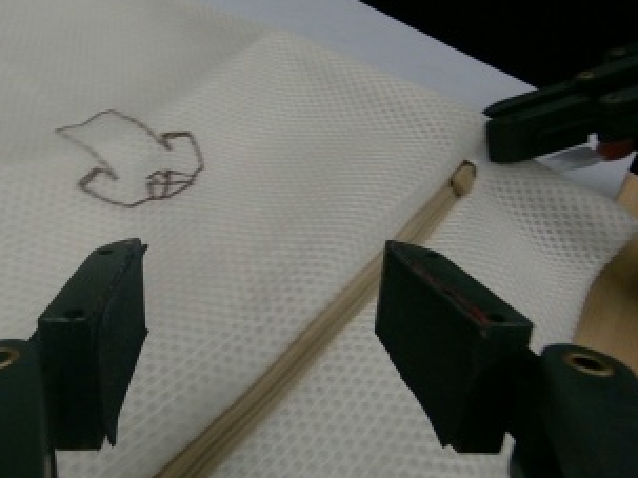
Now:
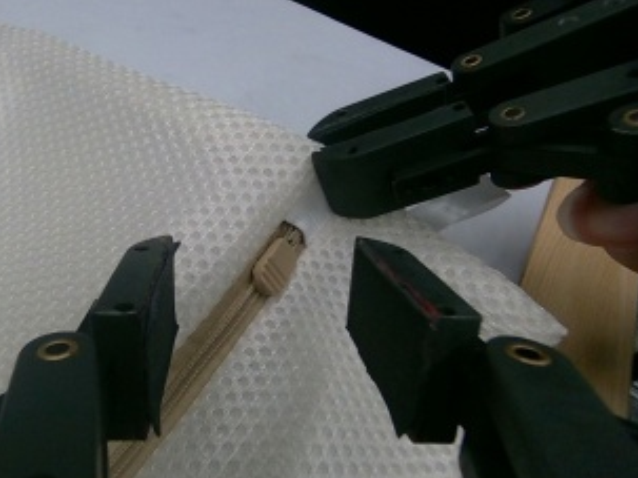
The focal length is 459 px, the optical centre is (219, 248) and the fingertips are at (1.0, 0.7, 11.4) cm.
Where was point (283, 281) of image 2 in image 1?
[467, 190]
